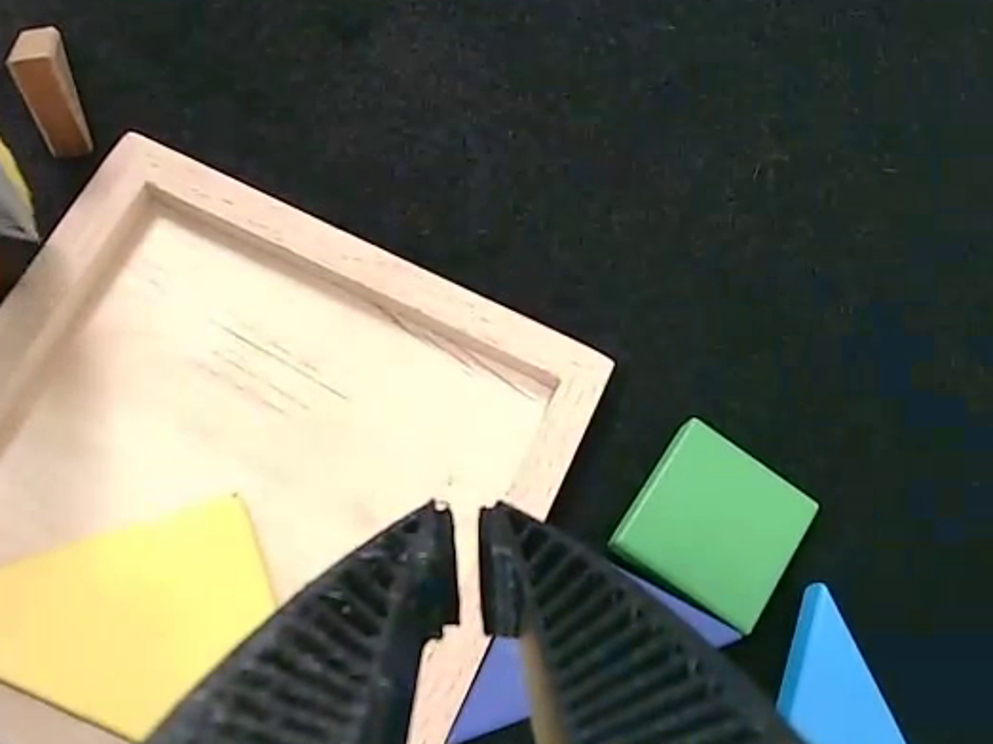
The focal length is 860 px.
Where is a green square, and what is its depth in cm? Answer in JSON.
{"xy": [714, 522], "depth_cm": 19.1}
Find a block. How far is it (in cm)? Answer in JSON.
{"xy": [52, 90], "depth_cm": 17.7}
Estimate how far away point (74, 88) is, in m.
0.195
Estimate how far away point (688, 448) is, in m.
0.195
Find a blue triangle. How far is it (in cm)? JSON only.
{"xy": [843, 693], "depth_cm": 18.6}
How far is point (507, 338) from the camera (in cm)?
19.6
